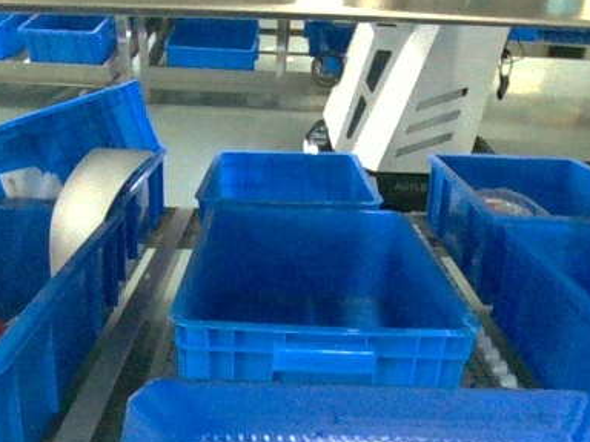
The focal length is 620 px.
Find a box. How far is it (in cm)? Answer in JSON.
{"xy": [344, 290], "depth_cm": 105.5}
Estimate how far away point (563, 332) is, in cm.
77.3
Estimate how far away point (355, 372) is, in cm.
62.2
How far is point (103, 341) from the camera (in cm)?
91.4
